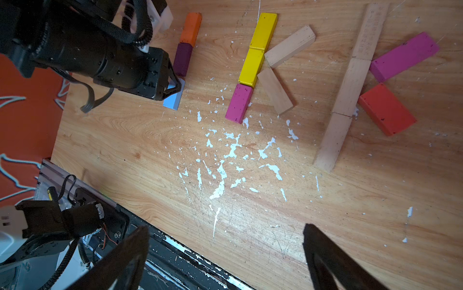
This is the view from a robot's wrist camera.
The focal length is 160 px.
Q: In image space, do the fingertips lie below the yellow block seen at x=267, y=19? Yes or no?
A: yes
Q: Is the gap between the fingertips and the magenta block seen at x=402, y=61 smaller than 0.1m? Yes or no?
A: no
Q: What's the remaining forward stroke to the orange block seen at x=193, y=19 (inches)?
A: 13.6in
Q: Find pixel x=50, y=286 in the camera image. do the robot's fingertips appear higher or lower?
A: higher
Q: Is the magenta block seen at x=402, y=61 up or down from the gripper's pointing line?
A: up
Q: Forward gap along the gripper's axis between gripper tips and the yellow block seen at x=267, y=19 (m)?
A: 0.275m
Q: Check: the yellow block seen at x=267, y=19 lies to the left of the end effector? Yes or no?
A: no
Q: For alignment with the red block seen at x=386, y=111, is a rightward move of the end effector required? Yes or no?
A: yes
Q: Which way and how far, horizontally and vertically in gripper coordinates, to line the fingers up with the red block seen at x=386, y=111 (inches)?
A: right 8.0in / up 1.1in
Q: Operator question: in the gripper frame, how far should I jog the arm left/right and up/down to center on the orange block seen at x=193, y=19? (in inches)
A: left 2.9in / up 5.9in
